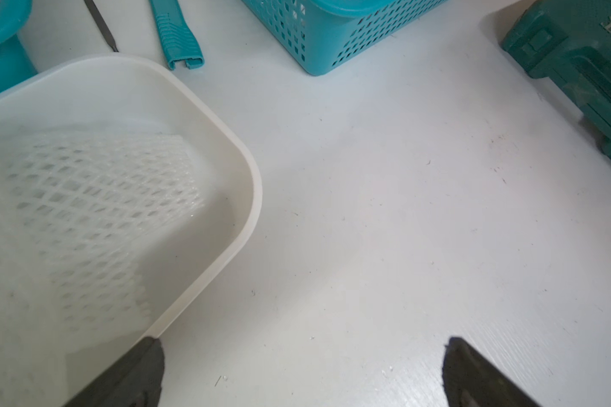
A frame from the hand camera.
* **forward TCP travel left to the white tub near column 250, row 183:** 98 mm
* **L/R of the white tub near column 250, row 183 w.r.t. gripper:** Left
